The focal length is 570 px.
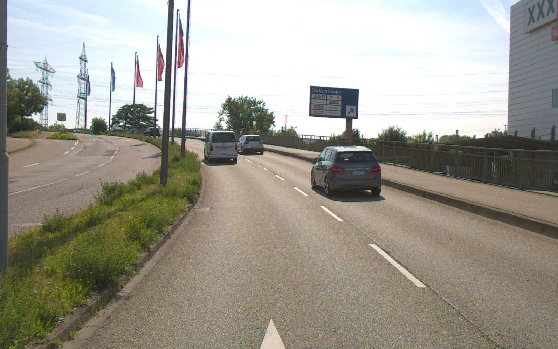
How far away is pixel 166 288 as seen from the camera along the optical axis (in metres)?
6.48

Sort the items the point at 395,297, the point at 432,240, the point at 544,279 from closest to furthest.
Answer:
the point at 395,297 → the point at 544,279 → the point at 432,240

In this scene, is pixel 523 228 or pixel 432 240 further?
pixel 523 228

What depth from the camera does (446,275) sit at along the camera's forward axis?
7329 mm

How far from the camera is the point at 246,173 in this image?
28683 millimetres

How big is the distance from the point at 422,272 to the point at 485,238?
3.17m

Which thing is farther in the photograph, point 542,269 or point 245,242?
point 245,242

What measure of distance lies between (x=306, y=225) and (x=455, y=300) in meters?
5.99

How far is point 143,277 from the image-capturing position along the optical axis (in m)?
7.10

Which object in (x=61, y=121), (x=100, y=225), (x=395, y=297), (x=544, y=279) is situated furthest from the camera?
(x=61, y=121)

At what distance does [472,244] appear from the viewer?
9558mm

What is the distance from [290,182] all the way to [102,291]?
1772 centimetres

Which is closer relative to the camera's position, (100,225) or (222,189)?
(100,225)

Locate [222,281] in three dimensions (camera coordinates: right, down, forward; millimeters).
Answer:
(-695, 1246, 6981)

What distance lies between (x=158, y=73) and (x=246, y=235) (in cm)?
5568

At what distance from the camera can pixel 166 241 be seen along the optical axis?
9.79 m

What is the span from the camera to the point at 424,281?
6893 mm

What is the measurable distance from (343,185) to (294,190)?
346 cm

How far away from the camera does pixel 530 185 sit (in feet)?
56.9

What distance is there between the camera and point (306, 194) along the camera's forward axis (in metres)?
18.9

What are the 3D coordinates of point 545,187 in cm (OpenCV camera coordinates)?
(777, 35, 1649)

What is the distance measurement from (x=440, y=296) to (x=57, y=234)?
533 centimetres

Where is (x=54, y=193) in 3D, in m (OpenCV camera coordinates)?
(-6.62, 0.54, 16.72)
